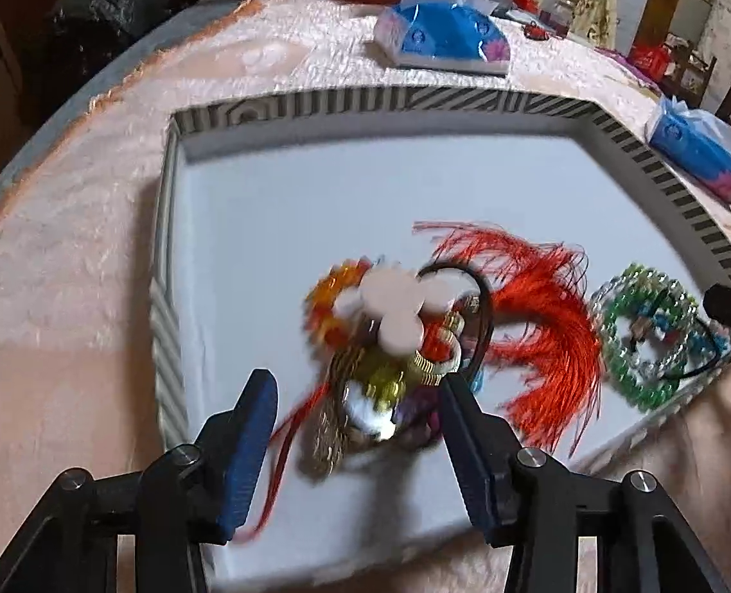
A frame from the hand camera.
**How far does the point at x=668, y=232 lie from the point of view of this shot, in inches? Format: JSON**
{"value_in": 9.0}

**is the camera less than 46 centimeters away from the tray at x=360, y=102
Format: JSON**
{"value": true}

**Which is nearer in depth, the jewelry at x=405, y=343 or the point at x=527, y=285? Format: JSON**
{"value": "jewelry at x=405, y=343"}

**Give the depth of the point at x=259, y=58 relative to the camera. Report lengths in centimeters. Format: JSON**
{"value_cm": 33.4}

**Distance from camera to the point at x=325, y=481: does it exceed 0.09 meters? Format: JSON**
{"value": true}

